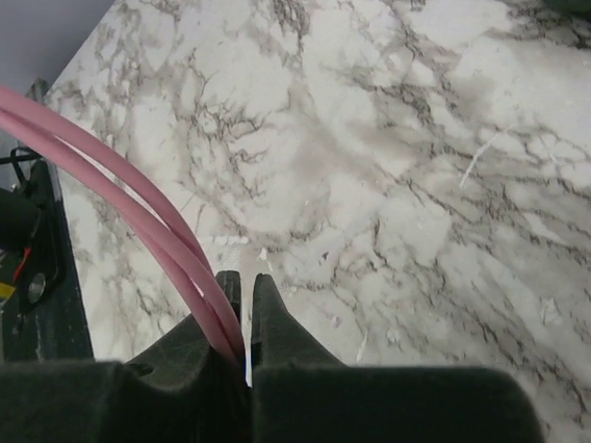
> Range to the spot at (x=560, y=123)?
21.7 centimeters from the camera.
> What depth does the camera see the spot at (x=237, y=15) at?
I'd say 40.2 centimeters.
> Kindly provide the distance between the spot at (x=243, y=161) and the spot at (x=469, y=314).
About 19.0 centimeters.
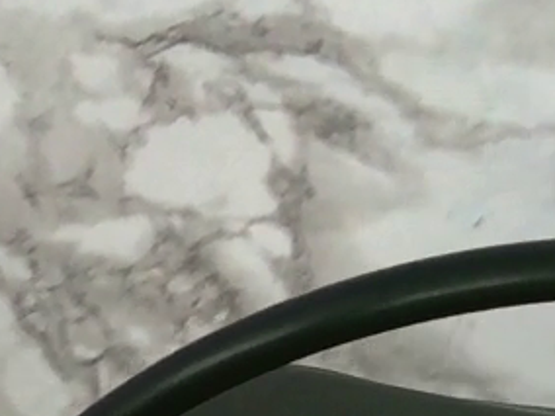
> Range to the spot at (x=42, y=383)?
30.4 centimeters from the camera.
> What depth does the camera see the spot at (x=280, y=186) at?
I'd say 31.0 centimeters.
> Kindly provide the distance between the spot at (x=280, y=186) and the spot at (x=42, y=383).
About 11.4 centimeters.
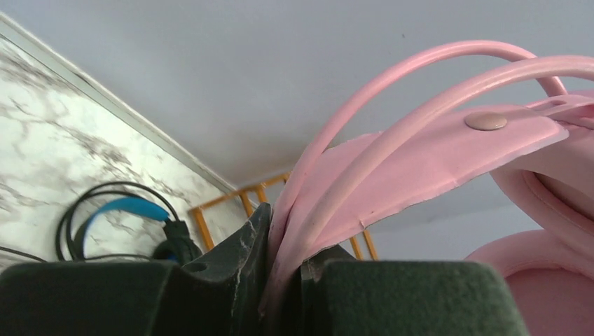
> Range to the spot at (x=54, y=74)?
48.2 centimeters from the camera.
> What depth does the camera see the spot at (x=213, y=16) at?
I'd say 43.5 centimeters.
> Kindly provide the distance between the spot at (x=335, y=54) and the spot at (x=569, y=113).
About 40.5 centimeters.
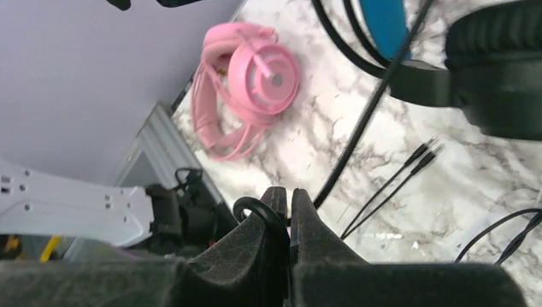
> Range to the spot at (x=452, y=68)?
16.7 centimeters from the camera.
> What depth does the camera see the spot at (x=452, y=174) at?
I'd say 38.9 centimeters.
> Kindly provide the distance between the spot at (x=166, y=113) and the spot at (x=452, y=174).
About 55.4 centimeters.
